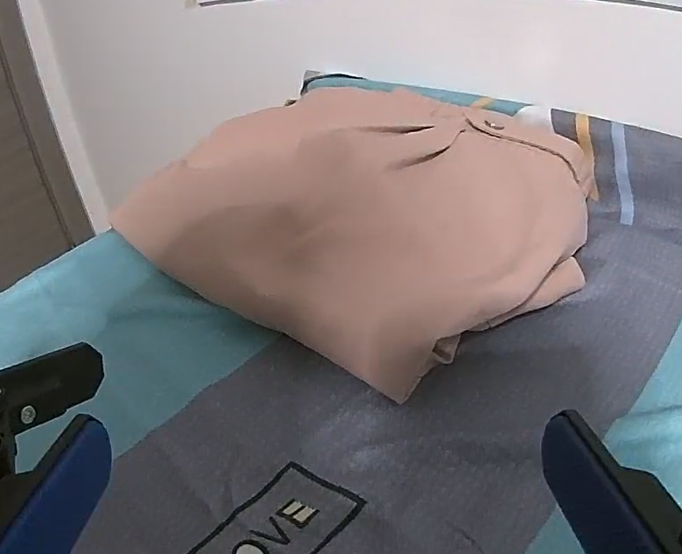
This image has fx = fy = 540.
Let me know the depth of pixel 428,426. Round it. Spell it out.
Answer:
Twenty-two centimetres
Let me know the depth of pixel 386,214. Round it. Spell it out.
Answer:
Twenty-eight centimetres
Let me know the depth of pixel 501,538. Round it. Spell it out.
Answer:
Eighteen centimetres
Let me know the depth of pixel 229,178. Round it. Spell it out.
Answer:
Thirty-eight centimetres
Let me know the depth of pixel 637,501. Round it. Spell it out.
Answer:
Eight centimetres
